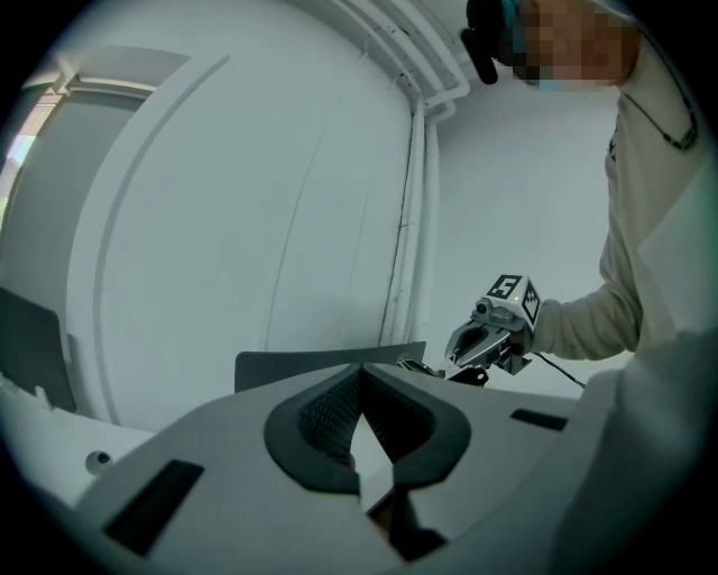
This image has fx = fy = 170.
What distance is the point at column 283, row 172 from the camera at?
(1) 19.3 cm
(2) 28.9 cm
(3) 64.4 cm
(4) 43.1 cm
(4)
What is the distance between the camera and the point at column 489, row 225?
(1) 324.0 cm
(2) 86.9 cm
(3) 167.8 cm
(2)
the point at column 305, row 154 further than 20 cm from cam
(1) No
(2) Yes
(2)
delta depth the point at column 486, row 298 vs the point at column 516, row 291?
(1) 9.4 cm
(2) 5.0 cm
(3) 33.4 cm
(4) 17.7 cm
(2)
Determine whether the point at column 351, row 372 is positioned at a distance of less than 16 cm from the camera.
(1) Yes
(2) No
(1)
